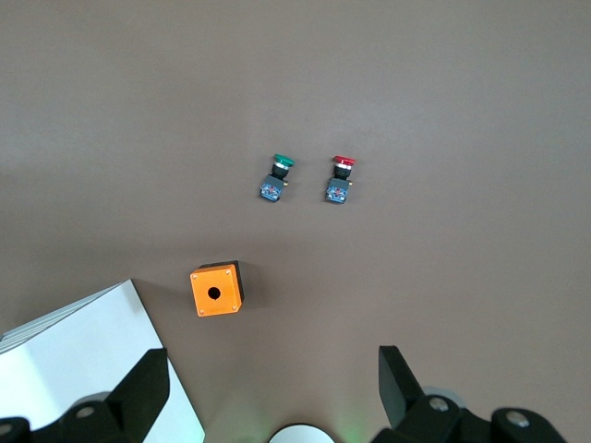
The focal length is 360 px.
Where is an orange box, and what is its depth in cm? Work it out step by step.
Location: (216, 281)
Opposite edges: (213, 264), (221, 312)
Size in the image = sqrt((221 - 213)^2 + (312 - 264)^2) = 49 px
Actual size ≈ 8.5 cm
Distance = focal length * actual size / size in the image = 360 * 8.5 / 49 = 62.4 cm
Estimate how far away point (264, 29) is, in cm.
60.9
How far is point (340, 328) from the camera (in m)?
0.682
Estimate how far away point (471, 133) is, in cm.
62.0
